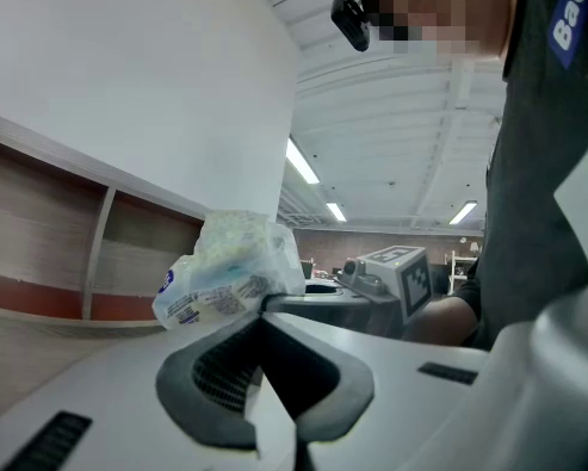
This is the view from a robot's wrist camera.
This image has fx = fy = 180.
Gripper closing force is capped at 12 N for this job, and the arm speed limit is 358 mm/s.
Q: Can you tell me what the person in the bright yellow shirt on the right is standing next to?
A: The person on the right is wearing a dark shirt, not a bright yellow one, and is beside the table.
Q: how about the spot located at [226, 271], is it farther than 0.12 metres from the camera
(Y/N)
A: Y.
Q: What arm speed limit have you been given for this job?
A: 358 mm/s
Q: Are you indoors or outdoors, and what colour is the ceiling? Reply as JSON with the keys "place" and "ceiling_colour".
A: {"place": "indoors", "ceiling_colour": "white"}
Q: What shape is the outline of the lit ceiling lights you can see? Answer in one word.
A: Rectangular
